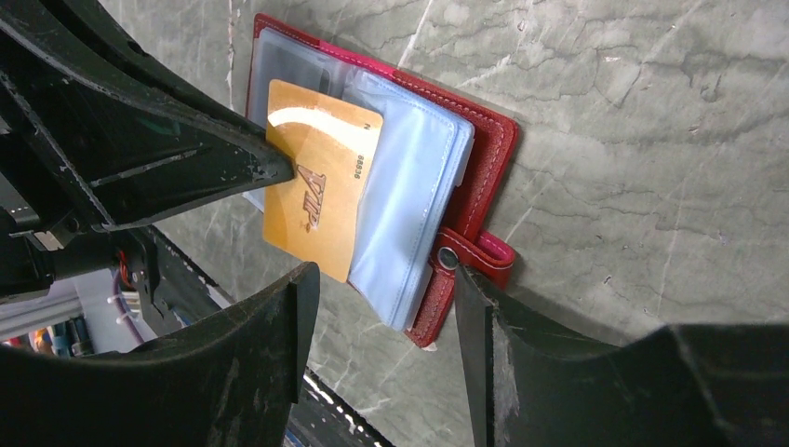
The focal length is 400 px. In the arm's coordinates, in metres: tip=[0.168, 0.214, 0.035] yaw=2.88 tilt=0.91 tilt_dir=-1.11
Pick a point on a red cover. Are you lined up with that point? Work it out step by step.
Red cover: at (483, 251)
Spot straight below the gripper: (411, 262)
Error right in the picture ≈ 0.026 m
Error up in the picture ≈ 0.007 m
Picture right, in the arm's axes = (cos(yaw), sin(yaw)) = (cos(2.88), sin(2.88)) = (-0.966, 0.259)
Picture up, in the arm's axes = (-sin(yaw), cos(yaw)) = (-0.259, -0.966)
Move = error right × picture right + error up × picture up = 0.026 × (-0.966, 0.259) + 0.007 × (-0.259, -0.966) = (-0.027, 0.000) m
Target = tip + move = (0.168, 0.214) + (-0.027, 0.000) = (0.141, 0.214) m
Length of the move = √((-0.027)² + 0.000²) = 0.027 m
Lined up (within 0.02 m)? 0.027 ≥ 0.02, so no
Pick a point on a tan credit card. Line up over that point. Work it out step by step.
Tan credit card: at (324, 130)
Spot straight below the gripper: (411, 262)
Error right in the picture ≈ -0.044 m
Error up in the picture ≈ 0.050 m
Picture right, in the arm's axes = (cos(yaw), sin(yaw)) = (cos(2.88), sin(2.88)) = (-0.966, 0.259)
Picture up, in the arm's axes = (-sin(yaw), cos(yaw)) = (-0.259, -0.966)
Move = error right × picture right + error up × picture up = -0.044 × (-0.966, 0.259) + 0.050 × (-0.259, -0.966) = (0.030, -0.060) m
Target = tip + move = (0.168, 0.214) + (0.030, -0.060) = (0.198, 0.154) m
Length of the move = √(0.030² + (-0.060)²) = 0.067 m
Lined up already (within 0.02 m)? 0.067 ≥ 0.02, so no
